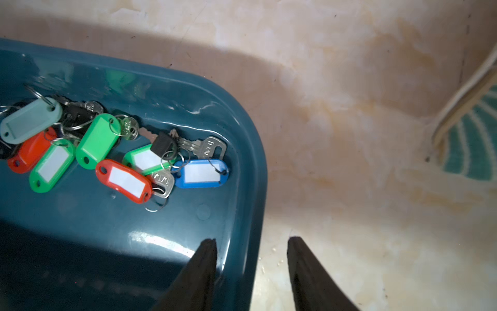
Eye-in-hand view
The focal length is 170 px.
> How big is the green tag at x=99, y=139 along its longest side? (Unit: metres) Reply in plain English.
The estimate for the length of the green tag at x=99, y=139 is 0.049 metres.
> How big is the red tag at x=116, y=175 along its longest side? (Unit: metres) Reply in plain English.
The estimate for the length of the red tag at x=116, y=175 is 0.050 metres.
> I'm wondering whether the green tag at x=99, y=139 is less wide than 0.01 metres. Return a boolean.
False
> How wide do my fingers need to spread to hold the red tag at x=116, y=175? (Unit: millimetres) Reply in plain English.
A gripper closing on the red tag at x=116, y=175 needs an opening of about 21 millimetres.
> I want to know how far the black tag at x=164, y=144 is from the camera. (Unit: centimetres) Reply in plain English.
The distance from the camera to the black tag at x=164, y=144 is 14.1 centimetres.
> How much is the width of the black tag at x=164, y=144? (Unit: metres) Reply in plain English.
The physical width of the black tag at x=164, y=144 comes out to 0.021 metres.
